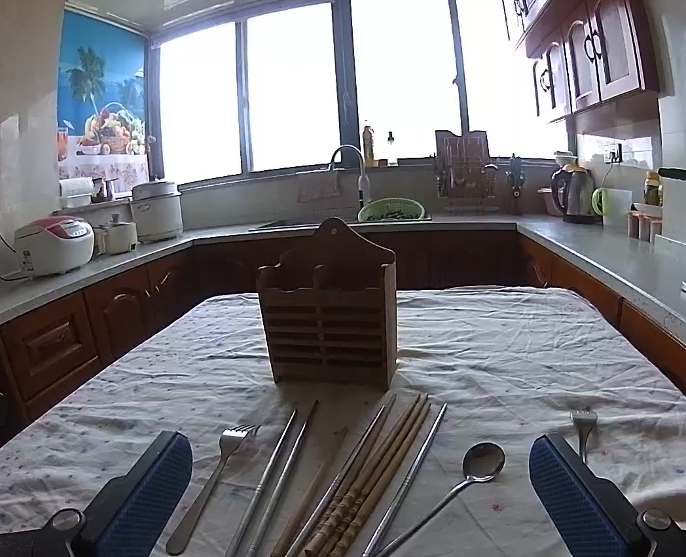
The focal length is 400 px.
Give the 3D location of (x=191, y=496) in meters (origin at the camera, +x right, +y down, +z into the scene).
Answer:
(-0.126, 0.173, 0.277)

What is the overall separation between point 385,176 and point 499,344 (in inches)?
66.35

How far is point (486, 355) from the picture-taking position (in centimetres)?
49.0

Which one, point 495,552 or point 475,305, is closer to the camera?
point 495,552

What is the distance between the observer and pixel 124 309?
1329 mm

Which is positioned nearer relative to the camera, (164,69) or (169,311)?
(169,311)

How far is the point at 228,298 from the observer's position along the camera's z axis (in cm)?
86.0

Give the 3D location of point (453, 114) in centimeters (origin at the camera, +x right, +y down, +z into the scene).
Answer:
(62.2, -95.6, 213.9)

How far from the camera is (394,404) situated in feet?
1.33

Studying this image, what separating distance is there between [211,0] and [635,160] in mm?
2551

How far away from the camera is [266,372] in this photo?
50.2 cm

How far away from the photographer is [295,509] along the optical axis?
0.860ft

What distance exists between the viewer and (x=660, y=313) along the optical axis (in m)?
0.47

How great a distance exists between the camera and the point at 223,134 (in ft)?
7.97

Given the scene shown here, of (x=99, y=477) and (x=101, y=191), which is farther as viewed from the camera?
(x=101, y=191)

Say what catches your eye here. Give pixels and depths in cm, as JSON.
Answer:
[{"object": "slatted wooden holder", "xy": [328, 319], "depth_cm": 43.5}, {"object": "steel spoon", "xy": [482, 464], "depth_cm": 27.7}]

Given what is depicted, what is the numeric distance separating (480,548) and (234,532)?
172 millimetres

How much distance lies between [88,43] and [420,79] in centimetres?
198.6
